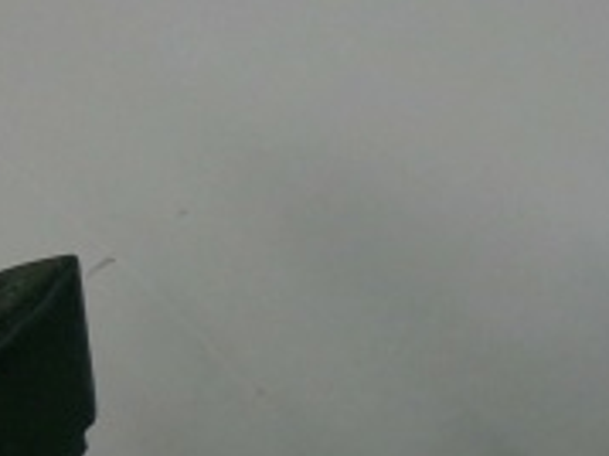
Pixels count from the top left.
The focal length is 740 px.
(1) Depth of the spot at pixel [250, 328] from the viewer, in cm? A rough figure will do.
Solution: 14 cm
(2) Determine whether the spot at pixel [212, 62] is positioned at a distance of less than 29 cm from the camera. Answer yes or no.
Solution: yes
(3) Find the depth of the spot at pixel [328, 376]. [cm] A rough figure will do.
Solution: 13 cm
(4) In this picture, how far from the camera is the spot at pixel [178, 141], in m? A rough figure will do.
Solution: 0.17 m
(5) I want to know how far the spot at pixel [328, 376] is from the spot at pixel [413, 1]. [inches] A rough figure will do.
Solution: 4 in
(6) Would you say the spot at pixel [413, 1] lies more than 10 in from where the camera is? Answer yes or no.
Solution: no
